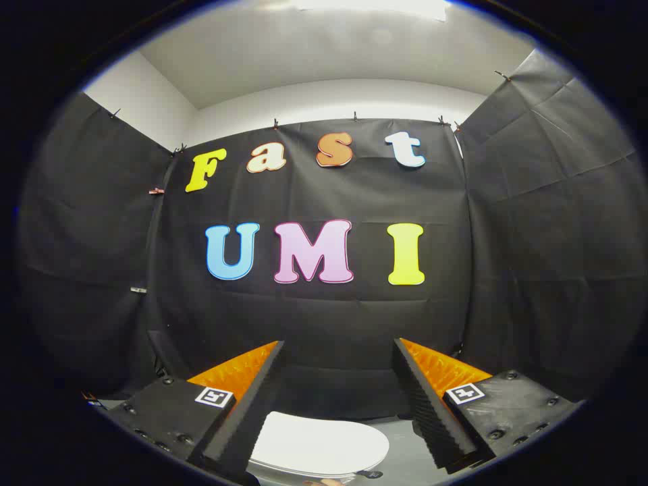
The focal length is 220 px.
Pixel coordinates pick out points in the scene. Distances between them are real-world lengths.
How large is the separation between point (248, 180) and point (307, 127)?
0.507 meters

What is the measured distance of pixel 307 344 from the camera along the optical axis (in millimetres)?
806

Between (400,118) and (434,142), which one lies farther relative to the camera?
(400,118)

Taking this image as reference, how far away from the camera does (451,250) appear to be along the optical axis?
80.7 centimetres

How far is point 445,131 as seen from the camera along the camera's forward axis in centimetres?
98.1

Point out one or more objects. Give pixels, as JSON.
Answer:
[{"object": "white toilet lid", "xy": [318, 445]}, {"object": "white ceiling", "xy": [321, 54]}, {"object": "ceiling light", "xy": [375, 7]}]

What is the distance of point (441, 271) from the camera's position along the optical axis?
2.605ft

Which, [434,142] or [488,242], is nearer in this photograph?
[488,242]

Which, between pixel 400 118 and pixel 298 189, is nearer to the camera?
pixel 298 189

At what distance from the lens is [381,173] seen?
0.960 meters

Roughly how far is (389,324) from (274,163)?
1045mm

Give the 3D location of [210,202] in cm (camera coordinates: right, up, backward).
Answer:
(-63.8, 26.5, -110.5)

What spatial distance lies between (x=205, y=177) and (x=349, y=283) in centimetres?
110.7

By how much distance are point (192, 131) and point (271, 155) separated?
4.650 feet

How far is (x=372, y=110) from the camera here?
3.955 feet

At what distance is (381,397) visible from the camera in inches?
27.16

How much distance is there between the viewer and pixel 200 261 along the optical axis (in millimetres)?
1010

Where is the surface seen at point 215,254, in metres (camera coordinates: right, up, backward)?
(-0.536, -0.061, -1.000)
